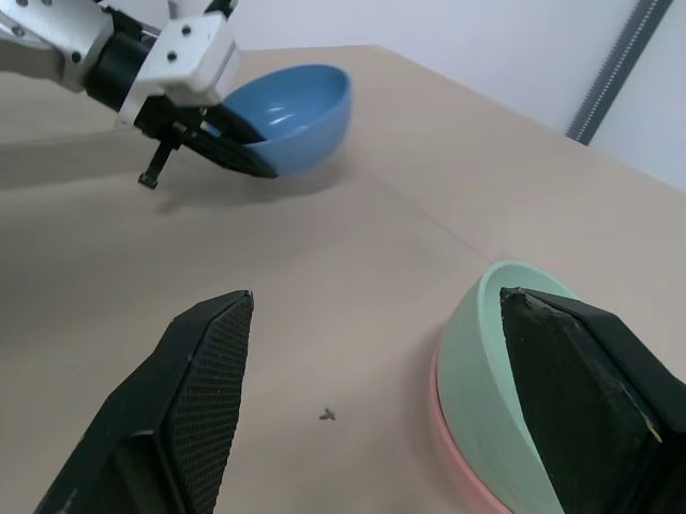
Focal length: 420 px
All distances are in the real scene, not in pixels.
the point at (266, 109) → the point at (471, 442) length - 34.1 cm.
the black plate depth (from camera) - Not in the image.
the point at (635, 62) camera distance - 84.5 cm.
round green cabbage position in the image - Not in frame.
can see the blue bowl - Yes.
